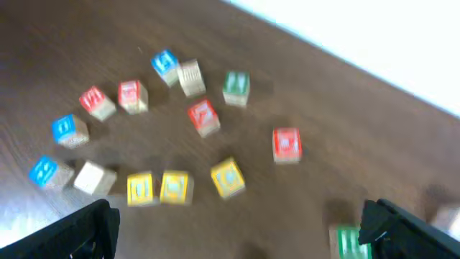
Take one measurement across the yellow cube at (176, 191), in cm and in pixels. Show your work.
Actual size ~ 3.6 cm
Endpoints: (175, 204), (179, 171)
Size in the image = sqrt((179 - 175)**2 + (204 - 171)**2) = 33 px
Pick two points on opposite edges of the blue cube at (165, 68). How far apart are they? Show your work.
Actual size ~ 3.4 cm
Endpoints: (158, 74), (177, 59)
Size in the image = sqrt((177 - 158)**2 + (74 - 59)**2) = 24 px
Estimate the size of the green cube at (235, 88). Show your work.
Actual size ~ 4.4 cm
Endpoints: (234, 104), (238, 72)
Size in the image = sqrt((238 - 234)**2 + (104 - 72)**2) = 32 px
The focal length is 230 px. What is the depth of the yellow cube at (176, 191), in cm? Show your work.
Distance = focal length * actual size / size in the image = 230 * 3.6 / 33 = 25.1 cm
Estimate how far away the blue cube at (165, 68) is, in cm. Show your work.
Distance = focal length * actual size / size in the image = 230 * 3.4 / 24 = 32.6 cm
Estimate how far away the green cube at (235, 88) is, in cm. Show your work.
Distance = focal length * actual size / size in the image = 230 * 4.4 / 32 = 31.6 cm
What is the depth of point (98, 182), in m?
0.28
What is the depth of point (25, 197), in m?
0.32
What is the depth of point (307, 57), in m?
0.35
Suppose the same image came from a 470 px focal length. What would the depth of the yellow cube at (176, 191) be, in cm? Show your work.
Distance = focal length * actual size / size in the image = 470 * 3.6 / 33 = 51.3 cm
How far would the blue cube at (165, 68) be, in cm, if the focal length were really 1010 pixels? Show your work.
Distance = focal length * actual size / size in the image = 1010 * 3.4 / 24 = 143.1 cm
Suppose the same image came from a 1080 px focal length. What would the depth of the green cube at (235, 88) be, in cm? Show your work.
Distance = focal length * actual size / size in the image = 1080 * 4.4 / 32 = 148.5 cm
